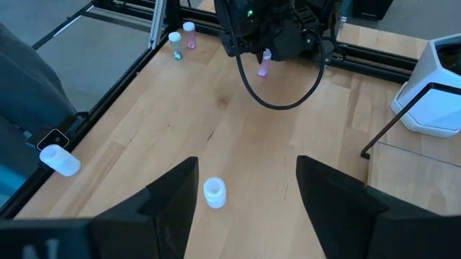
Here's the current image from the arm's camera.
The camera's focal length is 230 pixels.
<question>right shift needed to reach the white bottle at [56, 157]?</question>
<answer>no</answer>
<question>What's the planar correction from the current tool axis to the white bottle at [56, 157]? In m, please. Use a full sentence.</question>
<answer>The in-plane displacement from the gripper axis to the white bottle at [56, 157] amounts to 0.292 m to the left and 0.123 m down.</answer>
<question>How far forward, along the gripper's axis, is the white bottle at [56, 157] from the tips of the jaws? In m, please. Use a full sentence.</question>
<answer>The axial distance from the jaws to the white bottle at [56, 157] is 0.236 m.</answer>
